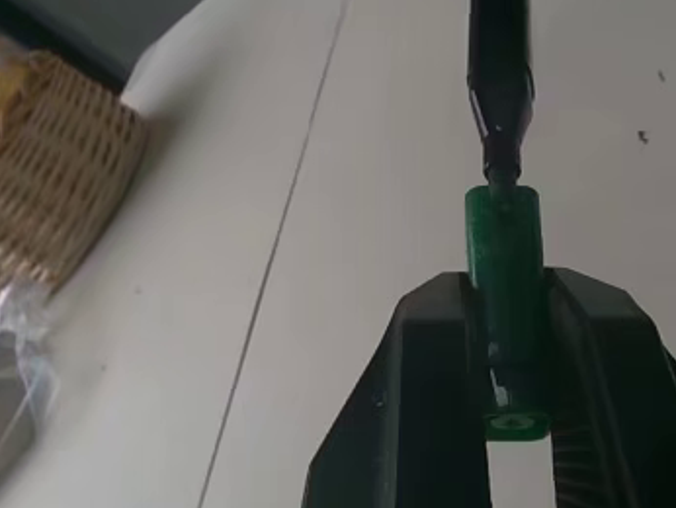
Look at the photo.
> How far is the small green cap near (507, 297) from where the picture was taken? Measure in meters. No need to be exact.
That's 0.09 meters.
> How far would I have to move to get from pixel (49, 143) to the small green cap near (507, 297) in a straight line? Measure in meters. No need to be exact.
That's roughly 0.49 meters.
> Which of pixel (411, 317) or pixel (12, 505) is the shorter distance from the camera?
Closer: pixel (411, 317)
> In three-dimensional space, how far apart are pixel (628, 157) and pixel (12, 505)? Measure in meters. No need to be exact.
Straight line: 0.36 meters.
> Could you tell me how far apart pixel (544, 290) and pixel (98, 491) really are? Measure in meters. No need to be exact.
approx 0.30 meters
> Check whether pixel (98, 491) lies at a greater depth than pixel (628, 157).
yes
> How far from pixel (473, 235) is pixel (411, 317)? Measure in meters. No need to be exact.
It's about 0.02 meters.
> pixel (49, 143) further than 0.78 meters from cam
no
